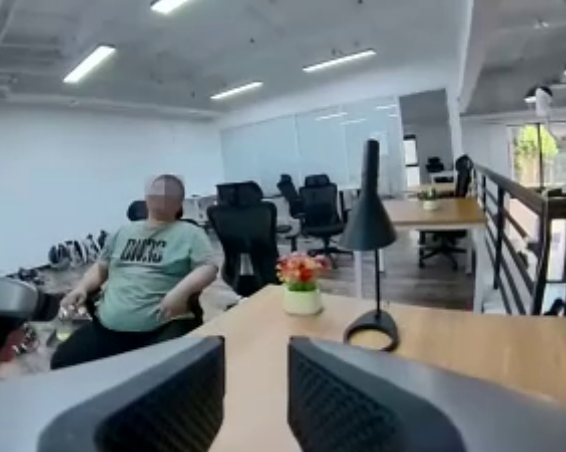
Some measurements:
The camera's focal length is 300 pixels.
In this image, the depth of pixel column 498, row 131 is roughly 507 cm.
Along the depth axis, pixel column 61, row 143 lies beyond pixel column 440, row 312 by 354 cm.
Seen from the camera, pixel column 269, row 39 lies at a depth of 487 cm.
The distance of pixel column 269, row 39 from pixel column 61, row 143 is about 425 cm.
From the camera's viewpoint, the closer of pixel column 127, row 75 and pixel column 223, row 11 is pixel column 223, row 11.
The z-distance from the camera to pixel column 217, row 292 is 320 cm.
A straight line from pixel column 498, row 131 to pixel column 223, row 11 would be 541 cm long.
